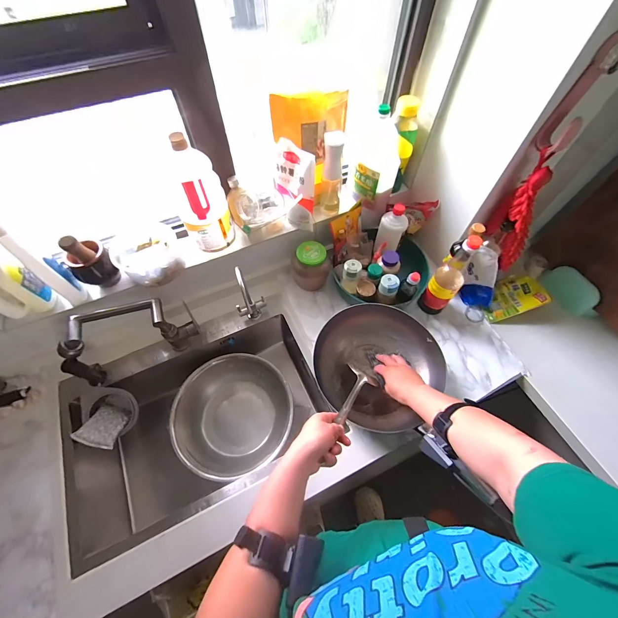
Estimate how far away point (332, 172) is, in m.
0.758
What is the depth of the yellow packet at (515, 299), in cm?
87.4
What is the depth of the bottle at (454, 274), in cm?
78.0
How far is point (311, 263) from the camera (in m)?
0.834
